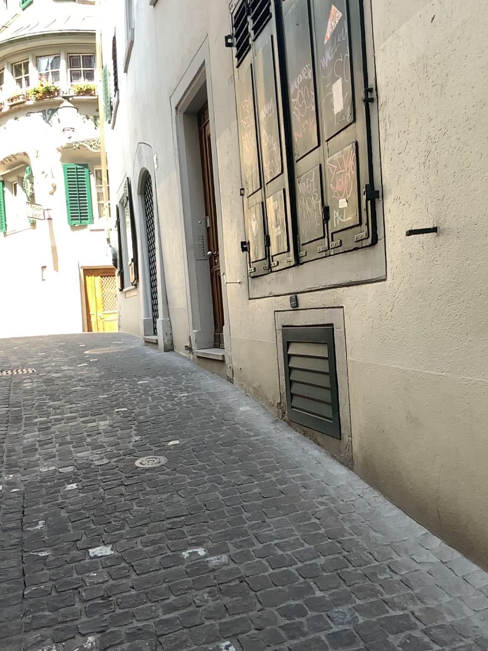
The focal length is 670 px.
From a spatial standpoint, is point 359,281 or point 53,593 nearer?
point 53,593

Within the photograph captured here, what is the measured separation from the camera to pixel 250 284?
4.98 meters

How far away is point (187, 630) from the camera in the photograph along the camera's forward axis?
7.30 ft

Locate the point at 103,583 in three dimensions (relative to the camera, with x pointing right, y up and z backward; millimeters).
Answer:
(-539, -993, -2570)

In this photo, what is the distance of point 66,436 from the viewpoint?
4543 millimetres

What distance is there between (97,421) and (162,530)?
199 cm

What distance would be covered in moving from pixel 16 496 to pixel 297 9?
3.11 m

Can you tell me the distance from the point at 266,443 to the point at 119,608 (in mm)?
1803

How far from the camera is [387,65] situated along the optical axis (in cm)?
277

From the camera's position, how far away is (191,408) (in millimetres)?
4948

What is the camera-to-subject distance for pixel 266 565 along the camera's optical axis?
8.55ft

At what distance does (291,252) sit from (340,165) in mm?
891

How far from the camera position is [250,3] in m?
4.53

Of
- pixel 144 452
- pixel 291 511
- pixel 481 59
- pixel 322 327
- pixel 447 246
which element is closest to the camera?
pixel 481 59

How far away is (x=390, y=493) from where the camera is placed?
10.2 ft

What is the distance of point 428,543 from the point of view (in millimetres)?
2681

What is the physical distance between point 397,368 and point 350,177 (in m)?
0.95

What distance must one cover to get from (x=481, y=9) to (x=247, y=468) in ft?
8.13

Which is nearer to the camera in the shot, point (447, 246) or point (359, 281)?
point (447, 246)

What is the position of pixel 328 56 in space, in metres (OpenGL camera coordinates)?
(0.43, 1.36, -3.35)

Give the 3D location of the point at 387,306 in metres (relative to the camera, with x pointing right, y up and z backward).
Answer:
(0.64, 0.09, -2.98)

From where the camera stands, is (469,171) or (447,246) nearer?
(469,171)

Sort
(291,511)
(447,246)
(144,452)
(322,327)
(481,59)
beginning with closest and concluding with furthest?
(481,59)
(447,246)
(291,511)
(322,327)
(144,452)
